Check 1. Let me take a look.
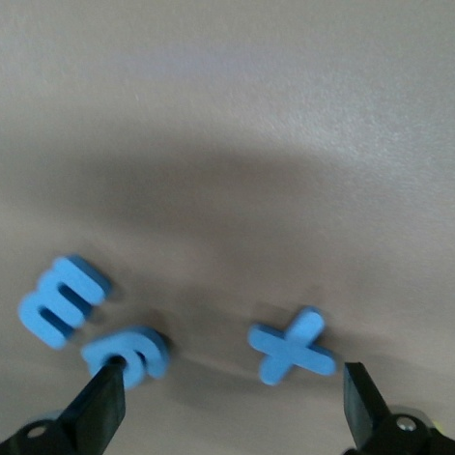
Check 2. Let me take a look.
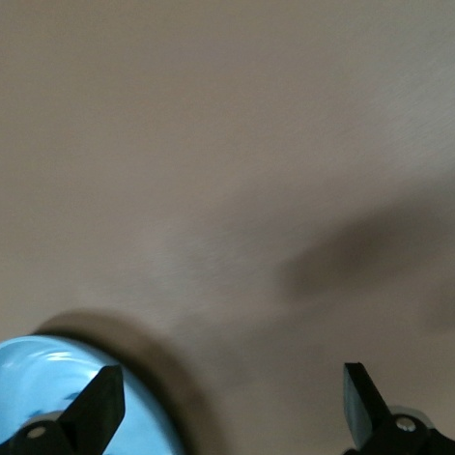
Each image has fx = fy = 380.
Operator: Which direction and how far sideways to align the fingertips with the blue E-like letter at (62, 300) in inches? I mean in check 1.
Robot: Left 2.8 inches.
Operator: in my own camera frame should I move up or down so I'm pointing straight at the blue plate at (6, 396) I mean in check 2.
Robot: Down.
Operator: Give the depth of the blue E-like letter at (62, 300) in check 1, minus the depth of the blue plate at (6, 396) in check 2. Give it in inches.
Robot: -4.6 inches.
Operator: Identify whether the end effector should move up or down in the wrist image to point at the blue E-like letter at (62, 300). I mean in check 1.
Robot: Up.
